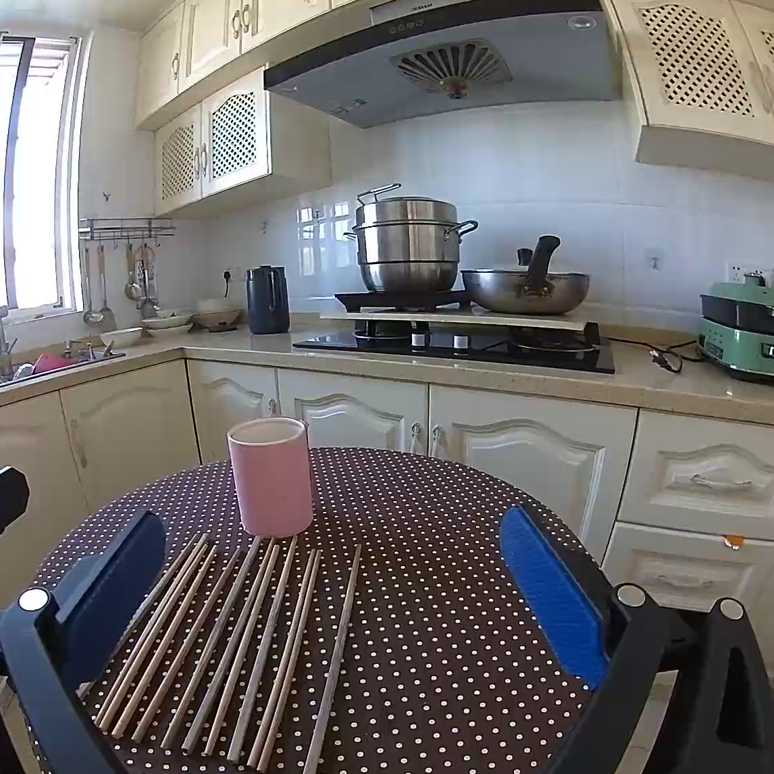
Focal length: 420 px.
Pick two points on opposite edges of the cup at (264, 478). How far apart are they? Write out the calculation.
Physical span ≈ 8.0 cm
Edges: (234, 482), (310, 473)
Span in pixels = sqrt((310 - 234)^2 + (482 - 473)^2) = 77 px
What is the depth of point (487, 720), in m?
0.191
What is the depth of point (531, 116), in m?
0.976
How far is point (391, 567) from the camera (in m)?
0.366
